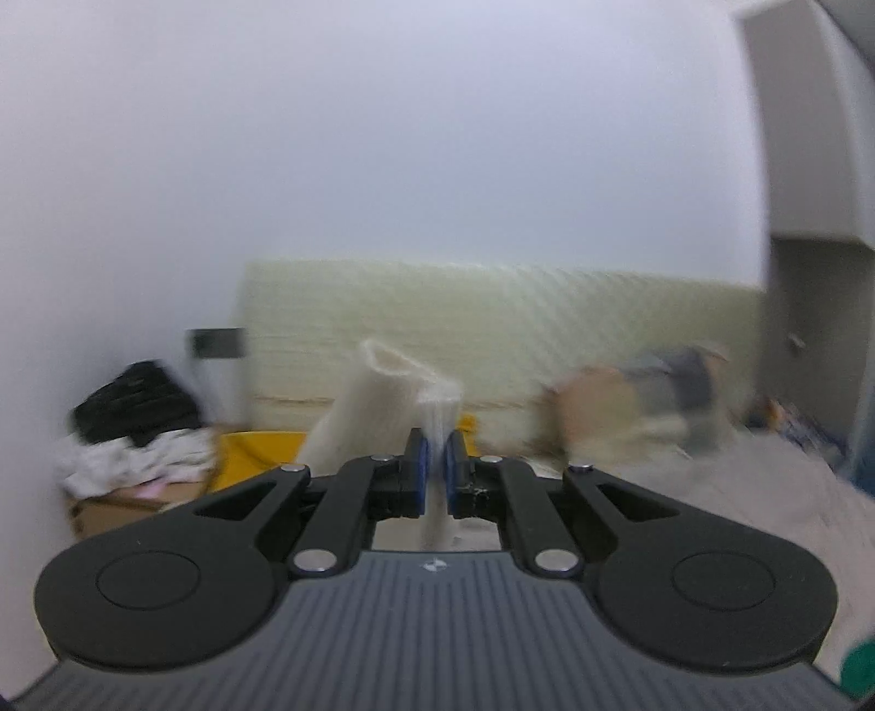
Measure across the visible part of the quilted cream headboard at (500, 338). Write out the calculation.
Actual size ≈ 48.0 cm
Endpoints: (498, 441), (503, 267)
Apparent size = √((503 − 498)² + (441 − 267)²) = 174 px
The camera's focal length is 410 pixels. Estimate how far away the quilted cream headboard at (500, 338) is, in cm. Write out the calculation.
Depth = focal length × actual size / apparent size = 410 × 48.0 / 174 = 113.1 cm
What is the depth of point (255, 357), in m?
0.995
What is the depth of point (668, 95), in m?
1.100
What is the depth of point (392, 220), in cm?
103.9
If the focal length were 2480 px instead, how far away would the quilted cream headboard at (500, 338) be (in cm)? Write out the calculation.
Depth = focal length × actual size / apparent size = 2480 × 48.0 / 174 = 684.1 cm
